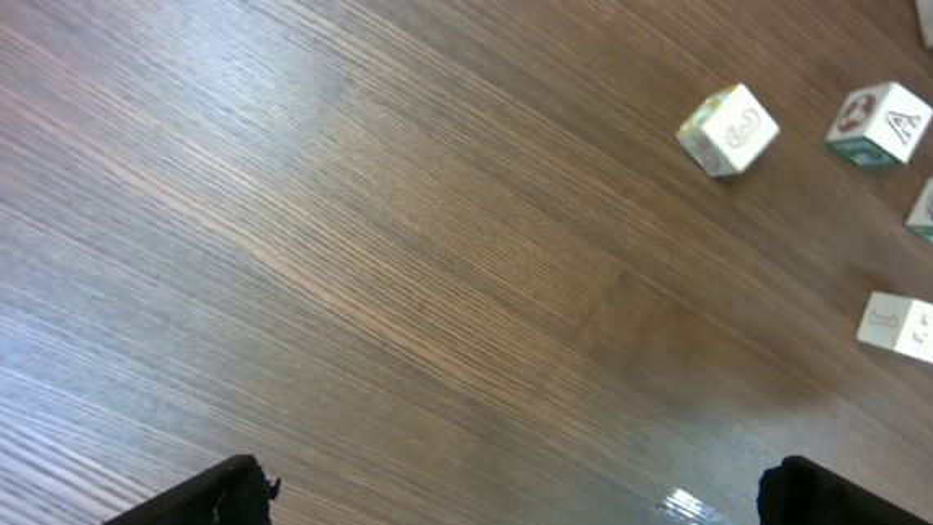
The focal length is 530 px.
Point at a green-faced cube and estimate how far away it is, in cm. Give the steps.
Location: (879, 125)
Edge pixels: (843, 104), (915, 146)
Size in pixels = sqrt((915 - 843)^2 + (146 - 104)^2) = 83 px
True size: about 4.2 cm
Distance = focal length * true size / size in pixels = 530 * 4.2 / 83 = 26.8 cm
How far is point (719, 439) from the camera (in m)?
0.311
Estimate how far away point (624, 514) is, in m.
0.307
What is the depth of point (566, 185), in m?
0.274
